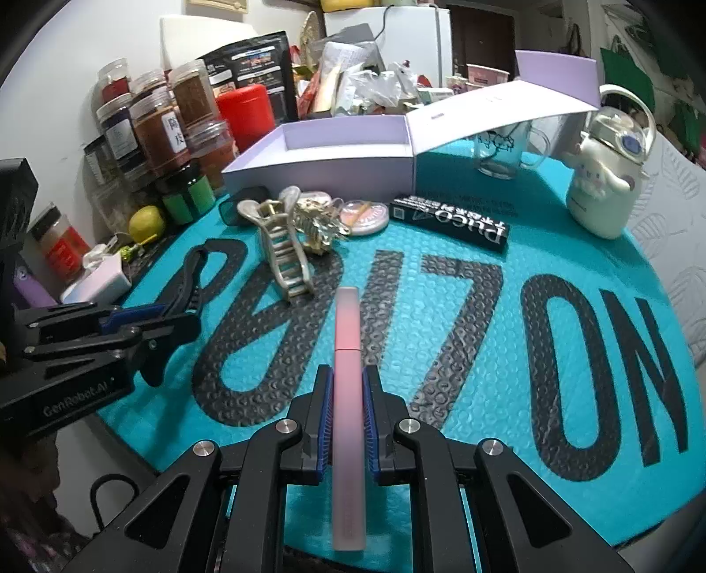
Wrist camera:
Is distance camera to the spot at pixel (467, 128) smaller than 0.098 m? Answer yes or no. no
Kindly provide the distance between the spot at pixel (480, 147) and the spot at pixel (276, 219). 0.315 m
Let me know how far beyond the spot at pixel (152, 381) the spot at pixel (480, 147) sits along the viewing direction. 0.189 m
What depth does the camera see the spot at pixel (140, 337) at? 0.105 m
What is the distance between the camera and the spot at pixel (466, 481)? 0.063 m
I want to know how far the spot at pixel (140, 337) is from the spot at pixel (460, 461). 0.144 m
